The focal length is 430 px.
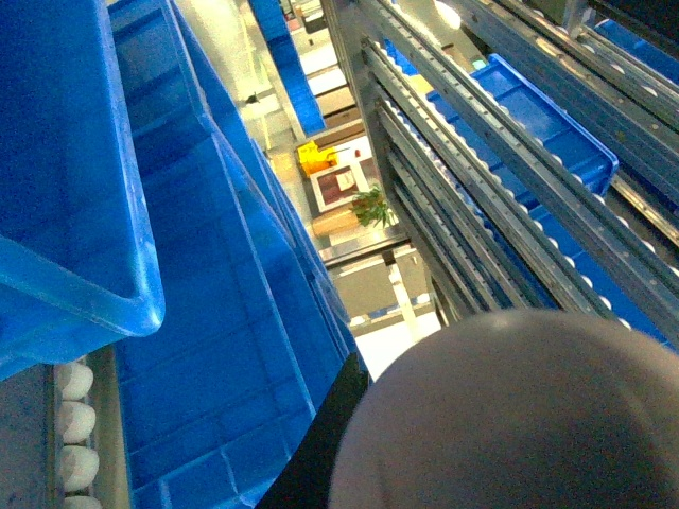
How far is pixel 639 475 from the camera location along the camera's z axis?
0.200 ft

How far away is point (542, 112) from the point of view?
99.4 cm

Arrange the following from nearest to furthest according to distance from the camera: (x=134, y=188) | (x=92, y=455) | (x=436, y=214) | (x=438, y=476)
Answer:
(x=438, y=476) → (x=134, y=188) → (x=92, y=455) → (x=436, y=214)

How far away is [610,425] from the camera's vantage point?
0.066m

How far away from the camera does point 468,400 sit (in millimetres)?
75

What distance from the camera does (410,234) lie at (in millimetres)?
1305

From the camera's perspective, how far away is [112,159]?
0.192 m

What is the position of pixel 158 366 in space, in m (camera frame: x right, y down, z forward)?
(-0.171, 0.092, 0.378)

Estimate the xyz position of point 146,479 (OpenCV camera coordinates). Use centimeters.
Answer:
(-15.9, 17.1, 33.1)

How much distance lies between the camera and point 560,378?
72 mm

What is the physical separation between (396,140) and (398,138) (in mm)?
10

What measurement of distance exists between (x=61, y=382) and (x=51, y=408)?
22 mm

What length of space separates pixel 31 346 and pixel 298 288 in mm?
618

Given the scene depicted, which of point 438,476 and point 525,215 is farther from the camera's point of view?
point 525,215

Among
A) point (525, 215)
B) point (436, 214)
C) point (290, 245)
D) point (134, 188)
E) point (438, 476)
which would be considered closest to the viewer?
point (438, 476)

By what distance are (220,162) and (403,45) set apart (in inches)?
18.67

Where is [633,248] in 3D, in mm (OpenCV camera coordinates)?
(293, -16, 433)

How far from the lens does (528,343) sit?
78mm

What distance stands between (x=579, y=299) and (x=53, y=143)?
0.628m

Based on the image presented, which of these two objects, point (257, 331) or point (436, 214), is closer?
point (257, 331)

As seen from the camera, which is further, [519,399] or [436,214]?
[436,214]

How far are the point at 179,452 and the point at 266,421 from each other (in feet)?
0.244

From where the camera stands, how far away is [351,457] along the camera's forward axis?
0.081m
